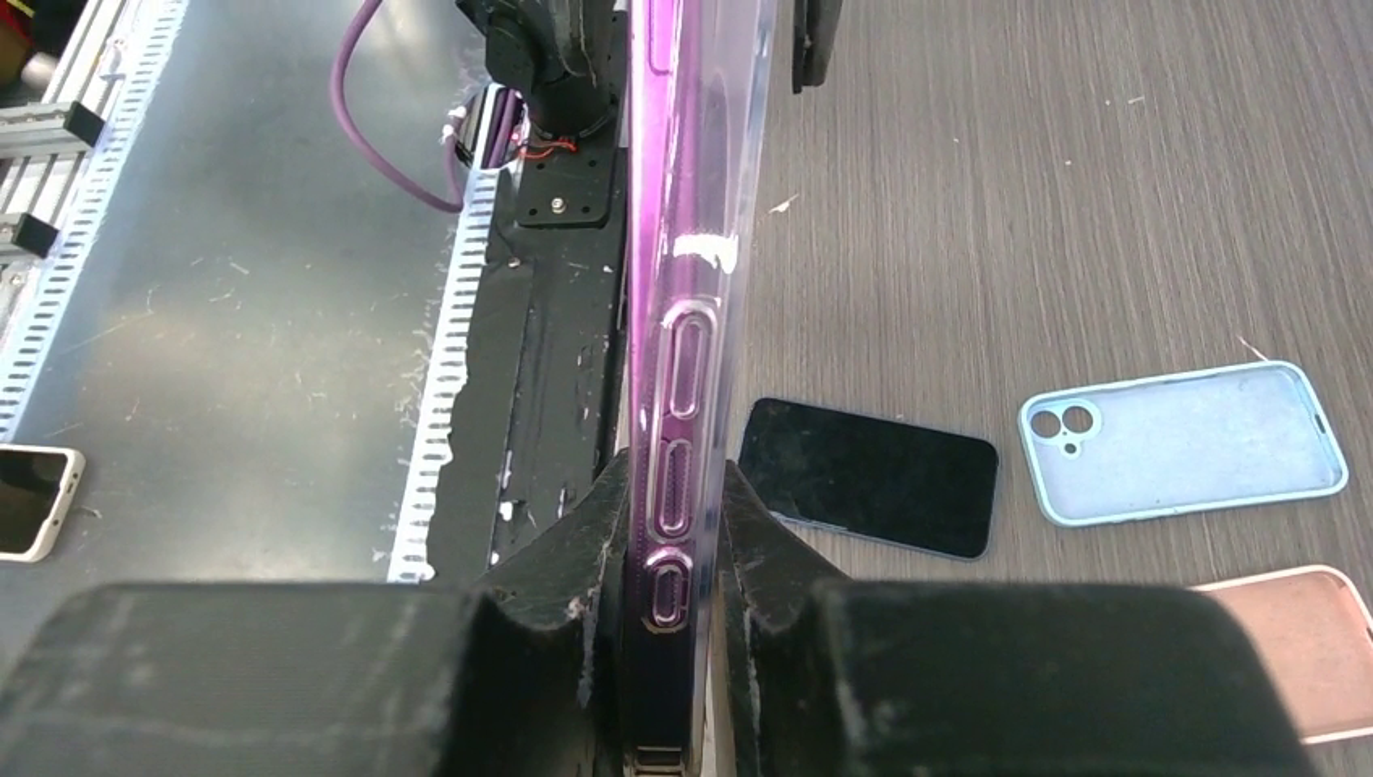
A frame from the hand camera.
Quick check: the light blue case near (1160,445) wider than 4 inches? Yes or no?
no
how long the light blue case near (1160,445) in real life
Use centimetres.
approx. 15.7 centimetres
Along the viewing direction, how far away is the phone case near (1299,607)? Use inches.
approx. 13.7 inches
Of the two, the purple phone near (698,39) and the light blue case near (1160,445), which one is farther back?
the light blue case
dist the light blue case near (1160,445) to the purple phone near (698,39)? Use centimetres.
approx. 41.3 centimetres
